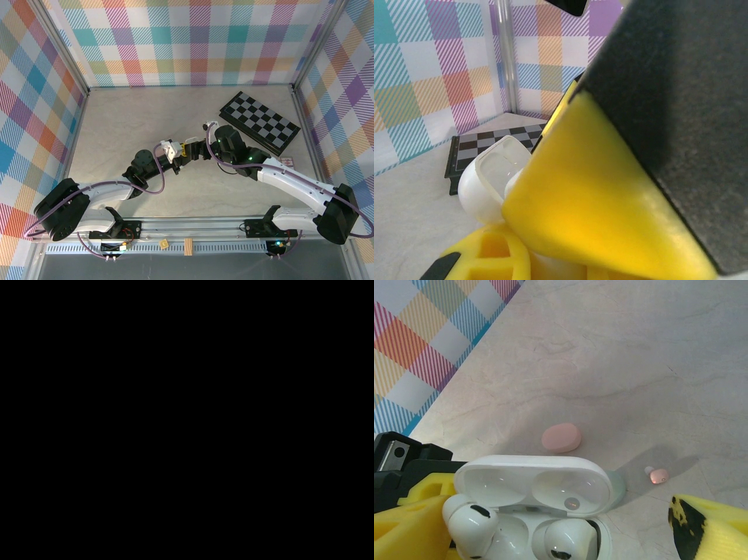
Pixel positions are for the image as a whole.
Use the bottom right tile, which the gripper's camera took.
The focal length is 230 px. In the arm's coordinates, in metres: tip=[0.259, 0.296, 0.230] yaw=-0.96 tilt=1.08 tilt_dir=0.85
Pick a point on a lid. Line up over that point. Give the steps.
Lid: at (531, 485)
Spot straight below the gripper: (561, 507)
Gap right in the image ≈ -0.008 m
Gap up in the image ≈ 0.007 m
Image right, in the arm's axes = (cos(yaw), sin(yaw)) = (cos(-0.96), sin(-0.96)) = (0.574, -0.819)
Image up, in the arm's axes = (-sin(yaw), cos(yaw)) = (0.819, 0.574)
Move = gap right · image right + gap up · image up = -0.008 · (0.574, -0.819) + 0.007 · (0.819, 0.574) = (0.001, 0.011) m
New position = tip + move = (0.259, 0.296) + (0.001, 0.011) = (0.260, 0.307) m
Distance to move = √(0.001² + 0.011²) = 0.011 m
Lined up before the move (within 0.02 m)? 0.011 < 0.02, so yes
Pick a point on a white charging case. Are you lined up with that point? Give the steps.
White charging case: at (520, 534)
Spot straight below the gripper: (561, 507)
Gap right in the image ≈ -0.013 m
Gap up in the image ≈ -0.010 m
Image right, in the arm's axes = (cos(yaw), sin(yaw)) = (cos(-0.96), sin(-0.96)) = (0.574, -0.819)
Image up, in the arm's axes = (-sin(yaw), cos(yaw)) = (0.819, 0.574)
Move = gap right · image right + gap up · image up = -0.013 · (0.574, -0.819) + (-0.010) · (0.819, 0.574) = (-0.016, 0.005) m
New position = tip + move = (0.259, 0.296) + (-0.016, 0.005) = (0.243, 0.301) m
Distance to move = √((-0.016)² + 0.005²) = 0.017 m
Lined up (within 0.02 m)? 0.017 < 0.02, so yes
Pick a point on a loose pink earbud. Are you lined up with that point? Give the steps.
Loose pink earbud: at (658, 476)
Spot straight below the gripper: (561, 507)
Gap right in the image ≈ 0.039 m
Gap up in the image ≈ 0.071 m
Image right, in the arm's axes = (cos(yaw), sin(yaw)) = (cos(-0.96), sin(-0.96)) = (0.574, -0.819)
Image up, in the arm's axes = (-sin(yaw), cos(yaw)) = (0.819, 0.574)
Move = gap right · image right + gap up · image up = 0.039 · (0.574, -0.819) + 0.071 · (0.819, 0.574) = (0.081, 0.009) m
New position = tip + move = (0.259, 0.296) + (0.081, 0.009) = (0.340, 0.305) m
Distance to move = √(0.081² + 0.009²) = 0.081 m
Lined up (within 0.02 m)? 0.081 ≥ 0.02, so no
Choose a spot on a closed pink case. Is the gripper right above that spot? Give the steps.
Closed pink case: at (561, 438)
Spot straight below the gripper: (561, 507)
Gap right in the image ≈ -0.082 m
Gap up in the image ≈ 0.142 m
Image right, in the arm's axes = (cos(yaw), sin(yaw)) = (cos(-0.96), sin(-0.96)) = (0.574, -0.819)
Image up, in the arm's axes = (-sin(yaw), cos(yaw)) = (0.819, 0.574)
Move = gap right · image right + gap up · image up = -0.082 · (0.574, -0.819) + 0.142 · (0.819, 0.574) = (0.069, 0.149) m
New position = tip + move = (0.259, 0.296) + (0.069, 0.149) = (0.328, 0.445) m
Distance to move = √(0.069² + 0.149²) = 0.164 m
Lined up (within 0.02 m)? 0.164 ≥ 0.02, so no
